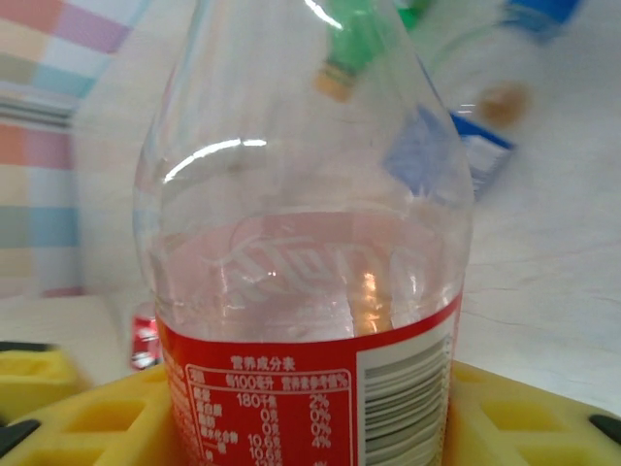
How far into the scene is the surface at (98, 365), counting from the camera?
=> Depth: 60.9cm.
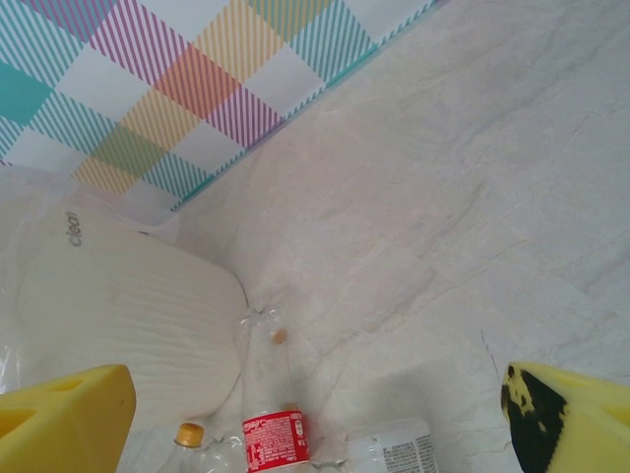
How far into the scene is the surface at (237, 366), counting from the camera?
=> Depth: 46.2cm.
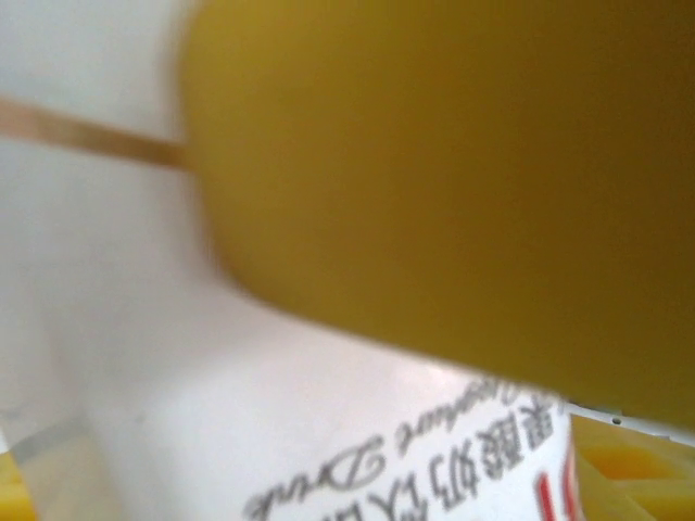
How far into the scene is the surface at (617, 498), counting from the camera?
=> Depth: 5.9cm.
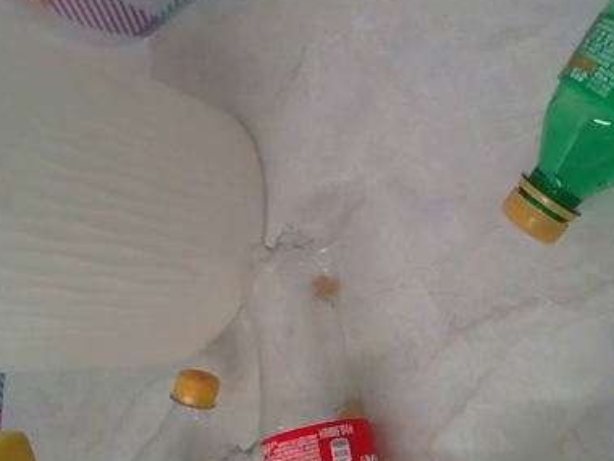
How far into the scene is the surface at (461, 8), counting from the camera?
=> Depth: 37.9cm.
